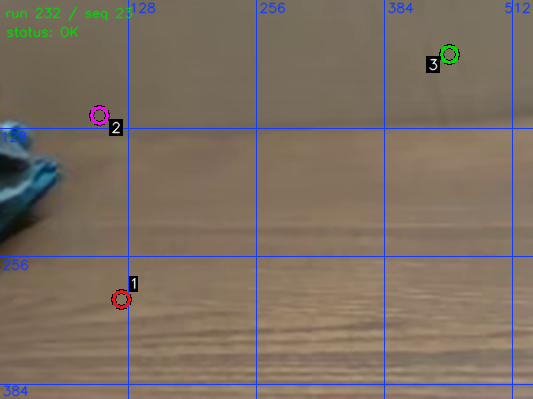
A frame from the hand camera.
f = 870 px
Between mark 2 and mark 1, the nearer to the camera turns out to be mark 1.
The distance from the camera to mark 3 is 25 inches.
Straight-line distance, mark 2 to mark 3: 14 inches.
